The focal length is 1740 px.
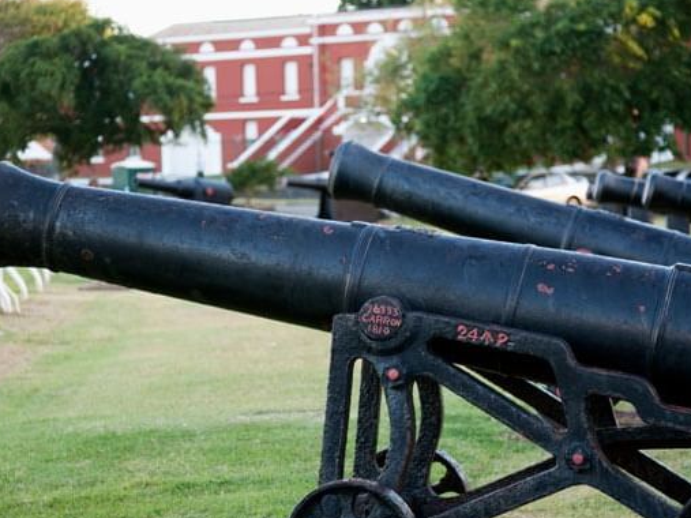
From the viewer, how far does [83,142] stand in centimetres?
5161

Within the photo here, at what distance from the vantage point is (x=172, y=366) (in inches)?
562

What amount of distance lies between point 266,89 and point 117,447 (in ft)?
211

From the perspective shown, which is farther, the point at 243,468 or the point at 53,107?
the point at 53,107

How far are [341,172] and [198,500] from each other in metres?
1.92

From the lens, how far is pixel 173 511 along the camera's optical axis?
24.2 feet

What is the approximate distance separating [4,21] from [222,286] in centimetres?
6276

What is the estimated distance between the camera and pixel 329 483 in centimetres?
508

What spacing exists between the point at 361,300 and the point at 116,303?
17779mm

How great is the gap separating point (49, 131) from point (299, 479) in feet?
145

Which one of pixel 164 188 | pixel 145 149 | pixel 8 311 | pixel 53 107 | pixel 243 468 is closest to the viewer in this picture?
pixel 243 468

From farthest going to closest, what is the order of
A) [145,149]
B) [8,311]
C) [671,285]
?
[145,149] → [8,311] → [671,285]

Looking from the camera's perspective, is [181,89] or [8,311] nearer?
[8,311]

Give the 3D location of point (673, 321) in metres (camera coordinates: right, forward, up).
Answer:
(0.93, 4.92, -0.18)

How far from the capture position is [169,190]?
26254 mm

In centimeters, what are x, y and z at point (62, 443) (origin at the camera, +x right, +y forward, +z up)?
(-157, 964, -102)

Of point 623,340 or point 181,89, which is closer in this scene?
point 623,340

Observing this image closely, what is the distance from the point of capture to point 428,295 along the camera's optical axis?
203 inches

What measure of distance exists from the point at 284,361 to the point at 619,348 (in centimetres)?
942

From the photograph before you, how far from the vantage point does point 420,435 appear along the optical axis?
5.42m

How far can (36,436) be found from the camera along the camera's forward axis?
10.0 m

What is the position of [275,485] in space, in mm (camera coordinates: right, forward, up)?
(-316, 7915, -1032)

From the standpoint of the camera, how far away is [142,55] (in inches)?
2043
